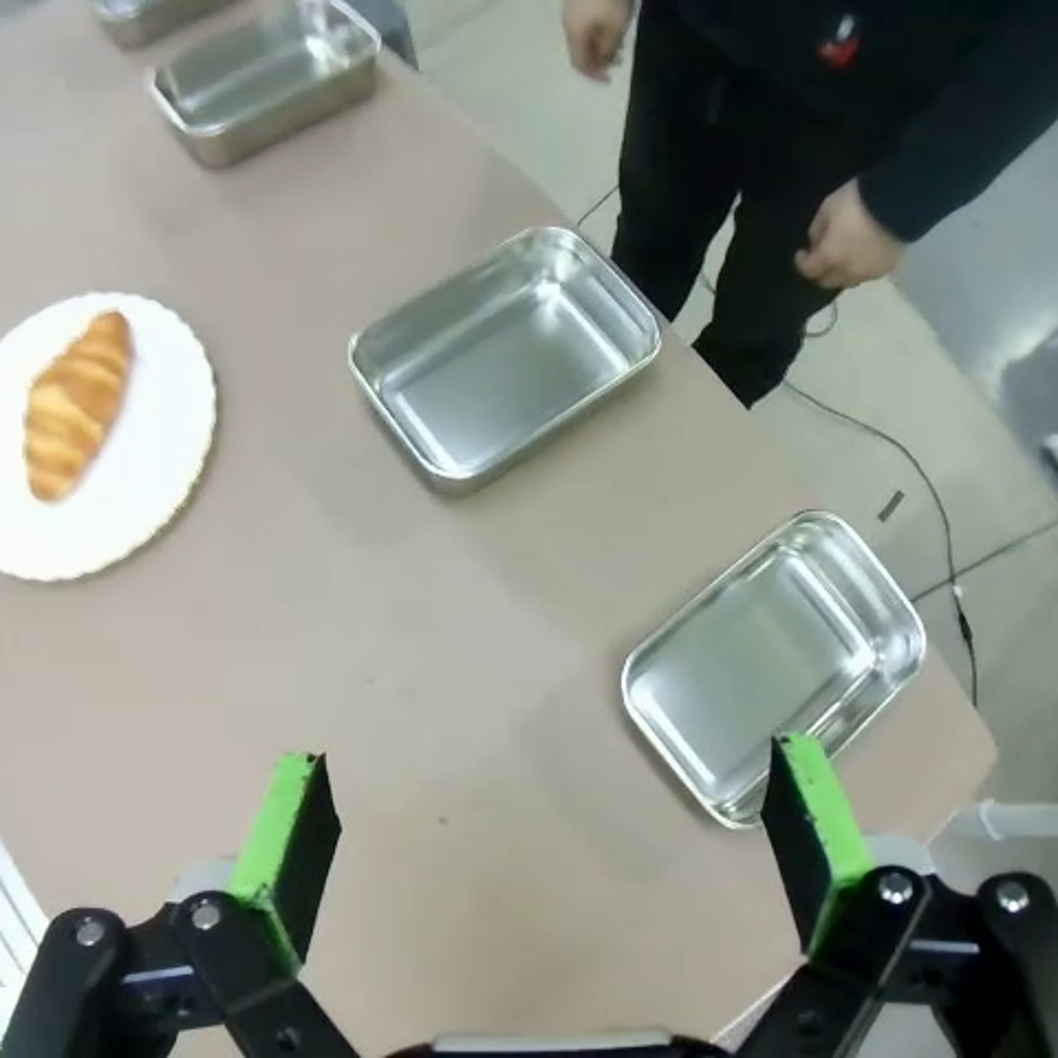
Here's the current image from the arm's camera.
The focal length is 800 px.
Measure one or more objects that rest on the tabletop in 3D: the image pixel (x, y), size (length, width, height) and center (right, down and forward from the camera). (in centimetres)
1. silver metal tray: [807, 631], [17.6, 13.6, 4.9], [15.8, 8.7, 48.0] cm
2. silver metal tray: [474, 371], [18.9, 13.3, 4.3], [-1.3, -11.6, 53.2] cm

